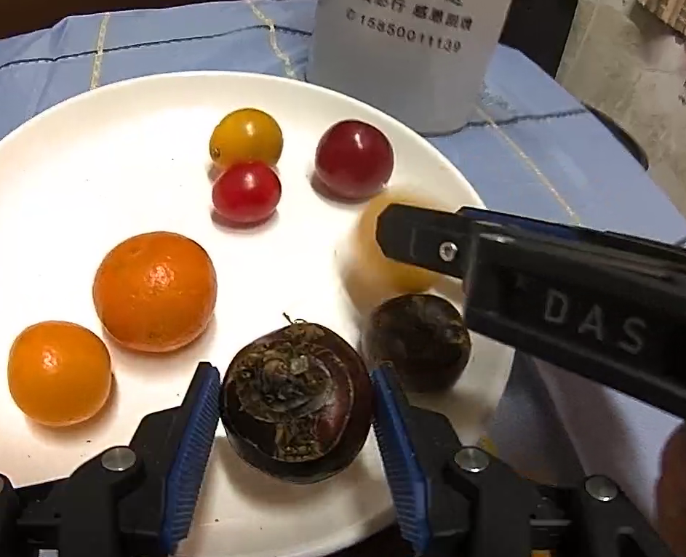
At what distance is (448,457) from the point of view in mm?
81

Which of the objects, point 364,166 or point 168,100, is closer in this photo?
point 364,166

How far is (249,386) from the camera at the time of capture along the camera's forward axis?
0.357ft

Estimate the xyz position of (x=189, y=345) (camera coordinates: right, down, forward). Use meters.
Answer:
(-0.059, 0.026, 0.164)

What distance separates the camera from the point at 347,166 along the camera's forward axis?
213 millimetres

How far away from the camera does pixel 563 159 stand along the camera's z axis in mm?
331

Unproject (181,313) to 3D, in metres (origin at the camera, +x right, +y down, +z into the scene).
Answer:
(-0.054, 0.012, 0.143)

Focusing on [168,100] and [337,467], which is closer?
[337,467]

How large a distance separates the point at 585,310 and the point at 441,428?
0.042 meters

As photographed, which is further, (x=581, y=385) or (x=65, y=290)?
(x=581, y=385)

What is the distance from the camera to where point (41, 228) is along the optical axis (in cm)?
17.9

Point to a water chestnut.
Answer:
[297,412]

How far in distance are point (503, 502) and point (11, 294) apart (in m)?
0.193

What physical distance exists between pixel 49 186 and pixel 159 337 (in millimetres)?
120

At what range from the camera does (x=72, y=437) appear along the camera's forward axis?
12.7 centimetres

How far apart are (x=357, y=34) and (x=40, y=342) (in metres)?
0.257

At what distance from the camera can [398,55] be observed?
0.263 metres

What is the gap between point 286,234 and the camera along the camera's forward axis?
8.33 inches
